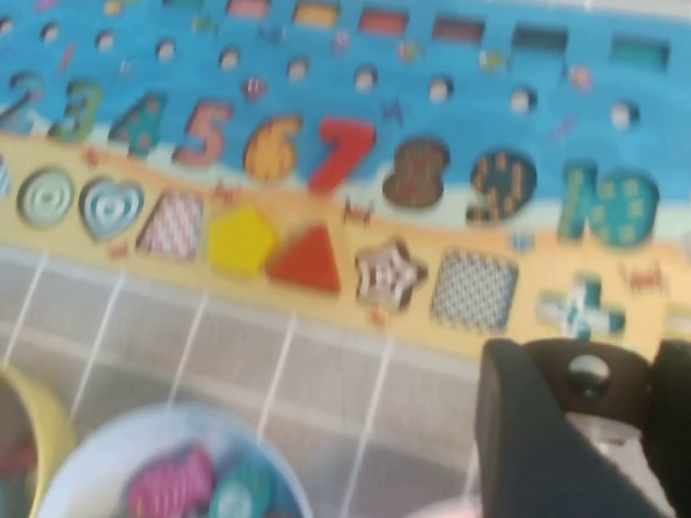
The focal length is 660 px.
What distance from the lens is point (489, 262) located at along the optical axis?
0.302 m

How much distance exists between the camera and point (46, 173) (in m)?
0.369

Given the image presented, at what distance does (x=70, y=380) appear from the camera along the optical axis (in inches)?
13.11

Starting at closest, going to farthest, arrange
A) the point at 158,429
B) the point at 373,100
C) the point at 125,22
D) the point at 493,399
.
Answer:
the point at 493,399 < the point at 158,429 < the point at 373,100 < the point at 125,22

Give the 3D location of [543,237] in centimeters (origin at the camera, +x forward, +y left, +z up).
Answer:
(30.0, -9.0, 1.0)

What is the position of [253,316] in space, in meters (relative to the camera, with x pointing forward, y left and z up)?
(0.322, 0.046, -0.028)

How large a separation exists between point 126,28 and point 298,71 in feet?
0.369

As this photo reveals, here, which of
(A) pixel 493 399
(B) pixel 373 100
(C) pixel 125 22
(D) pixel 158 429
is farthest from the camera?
(C) pixel 125 22

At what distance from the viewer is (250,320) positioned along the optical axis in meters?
0.322

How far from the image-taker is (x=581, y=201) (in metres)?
0.301

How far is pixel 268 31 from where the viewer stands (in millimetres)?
358

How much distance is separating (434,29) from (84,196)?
20.6cm

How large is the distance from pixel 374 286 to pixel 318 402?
0.197 feet

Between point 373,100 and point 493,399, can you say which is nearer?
point 493,399

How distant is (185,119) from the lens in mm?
352

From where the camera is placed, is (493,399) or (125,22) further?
(125,22)

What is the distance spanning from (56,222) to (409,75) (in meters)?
0.205

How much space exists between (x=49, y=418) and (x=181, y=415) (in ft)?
0.219

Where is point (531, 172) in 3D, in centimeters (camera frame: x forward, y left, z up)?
(30.9, -8.7, 4.0)

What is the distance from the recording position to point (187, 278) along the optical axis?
1.097 feet

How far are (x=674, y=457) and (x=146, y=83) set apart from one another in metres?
0.328

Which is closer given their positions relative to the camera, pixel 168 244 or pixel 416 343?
pixel 416 343

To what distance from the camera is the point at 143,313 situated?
0.335m
